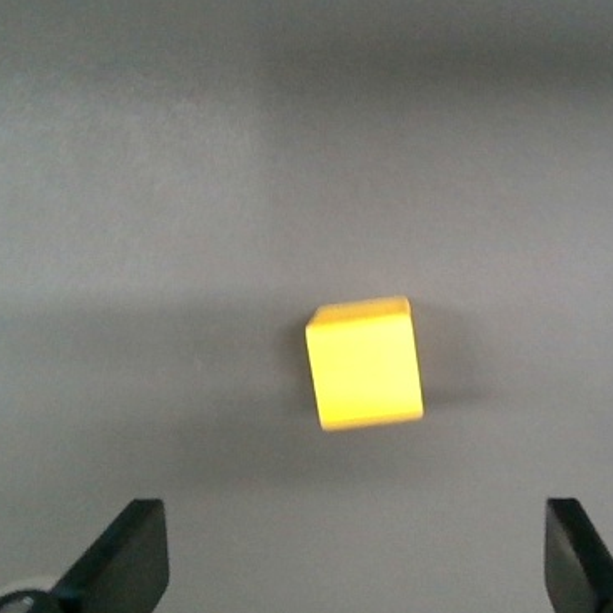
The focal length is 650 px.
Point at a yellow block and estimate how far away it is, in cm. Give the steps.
Pixel: (359, 341)
Edge pixels: (312, 370), (416, 356)
Span in the image = sqrt((416 - 312)^2 + (370 - 356)^2) = 105 px
Actual span ≈ 4.9 cm
Distance = focal length * actual span / span in the image = 650 * 4.9 / 105 = 30.3 cm
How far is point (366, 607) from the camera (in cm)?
37.8
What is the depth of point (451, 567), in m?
0.374
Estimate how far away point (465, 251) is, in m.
0.346
